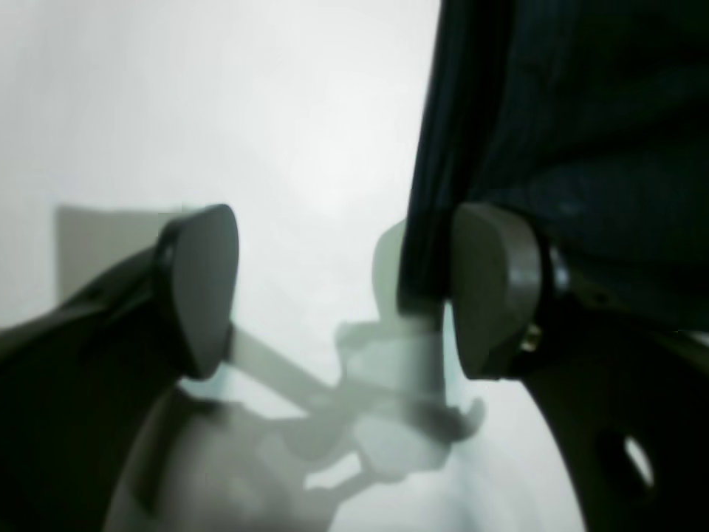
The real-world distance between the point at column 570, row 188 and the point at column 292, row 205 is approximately 9.7 cm.
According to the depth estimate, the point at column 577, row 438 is 7.4 cm from the camera.
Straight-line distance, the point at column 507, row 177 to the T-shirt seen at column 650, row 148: 5.7 cm.
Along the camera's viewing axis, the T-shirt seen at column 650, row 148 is 14.4 cm out.
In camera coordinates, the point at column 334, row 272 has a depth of 13.1 cm.
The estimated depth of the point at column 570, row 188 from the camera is 14.1 cm.
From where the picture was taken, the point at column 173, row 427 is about 12.7 cm away.
